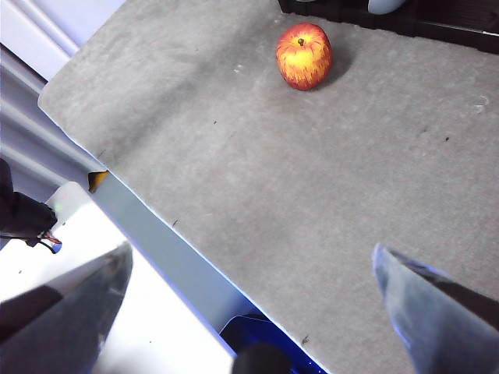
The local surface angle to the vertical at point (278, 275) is 90°.
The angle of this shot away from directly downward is 37°.
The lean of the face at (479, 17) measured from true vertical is 69°.
